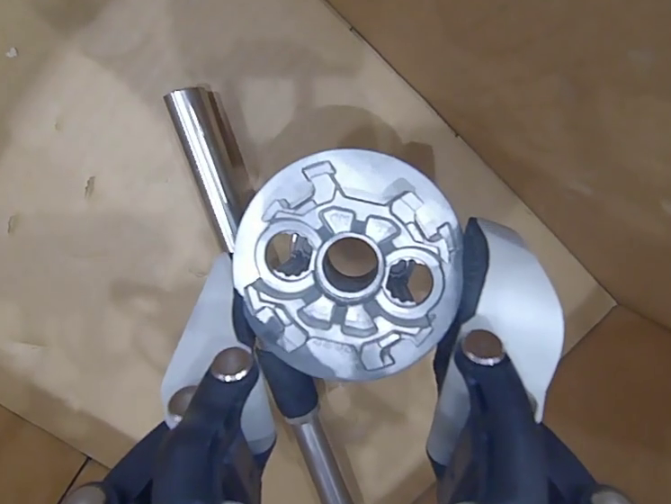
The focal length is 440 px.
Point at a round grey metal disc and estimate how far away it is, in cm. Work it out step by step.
Location: (345, 228)
Endpoints: (342, 150), (351, 381)
Apparent span = sqrt((351 - 342)^2 + (381 - 150)^2) = 231 px
Actual span ≈ 5.6 cm
Distance = focal length * actual span / apparent span = 440 * 5.6 / 231 = 10.7 cm
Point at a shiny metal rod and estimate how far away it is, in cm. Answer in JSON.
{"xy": [201, 155], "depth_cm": 14.8}
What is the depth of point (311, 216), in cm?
10.6
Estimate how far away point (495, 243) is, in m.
0.104
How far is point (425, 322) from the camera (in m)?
0.107
